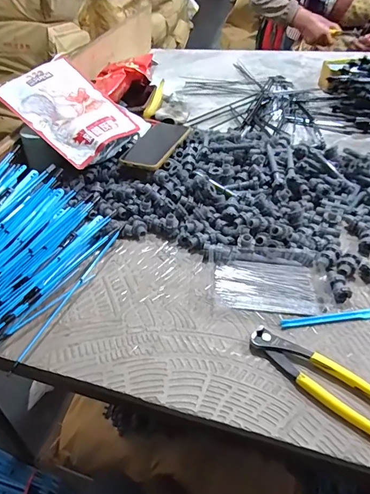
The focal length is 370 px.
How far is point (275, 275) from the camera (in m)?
0.49
